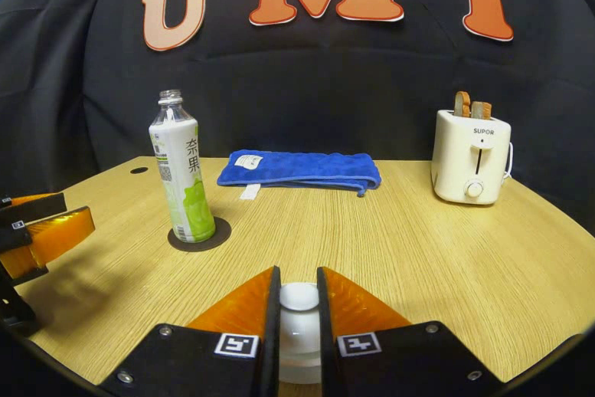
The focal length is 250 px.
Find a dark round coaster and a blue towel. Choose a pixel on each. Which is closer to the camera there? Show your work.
Dark round coaster: at (223, 228), depth ≈ 32.4 cm
Blue towel: at (257, 167), depth ≈ 54.6 cm
Comparison: 32.4 < 54.6
Closer: dark round coaster
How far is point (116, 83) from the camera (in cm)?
69.0
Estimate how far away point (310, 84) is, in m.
0.585
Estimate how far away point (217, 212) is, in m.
0.377
